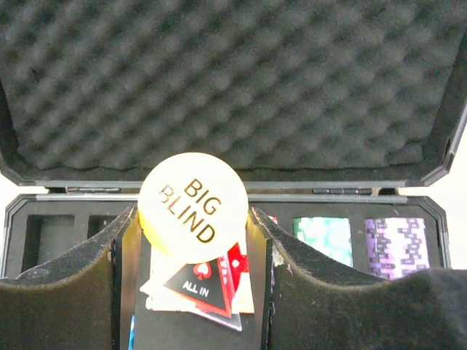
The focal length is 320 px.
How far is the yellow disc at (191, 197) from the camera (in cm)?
14.5
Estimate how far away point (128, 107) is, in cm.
23.8
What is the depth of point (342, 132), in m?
0.235
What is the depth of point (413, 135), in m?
0.230
